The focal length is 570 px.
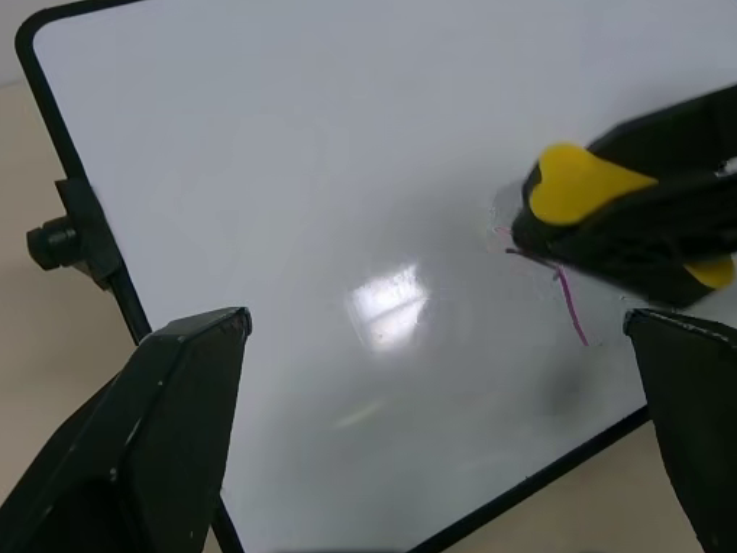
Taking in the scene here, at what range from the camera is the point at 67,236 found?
137 millimetres

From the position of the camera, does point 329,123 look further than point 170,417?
Yes

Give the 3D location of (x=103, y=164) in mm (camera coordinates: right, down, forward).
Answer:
(-74, -31, 161)

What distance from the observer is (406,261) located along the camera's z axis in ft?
0.578

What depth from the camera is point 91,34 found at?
0.559 ft

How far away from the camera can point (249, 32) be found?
18.6cm

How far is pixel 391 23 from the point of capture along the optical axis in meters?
0.202

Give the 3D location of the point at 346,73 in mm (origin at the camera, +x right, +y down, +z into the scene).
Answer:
(-7, -69, 192)

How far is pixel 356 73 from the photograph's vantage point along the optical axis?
0.634 ft

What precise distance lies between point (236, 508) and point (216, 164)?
96 millimetres

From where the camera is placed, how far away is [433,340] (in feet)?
0.562

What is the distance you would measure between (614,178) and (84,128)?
157 millimetres

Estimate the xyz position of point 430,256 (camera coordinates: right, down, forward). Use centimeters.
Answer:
(1.9, -0.6, 17.8)

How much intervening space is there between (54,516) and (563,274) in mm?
162

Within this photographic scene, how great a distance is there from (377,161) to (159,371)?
0.127 m

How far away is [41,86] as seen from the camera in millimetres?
162

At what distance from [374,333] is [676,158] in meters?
0.107

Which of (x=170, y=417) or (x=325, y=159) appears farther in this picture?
(x=325, y=159)

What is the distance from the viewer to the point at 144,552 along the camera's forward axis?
0.210 feet
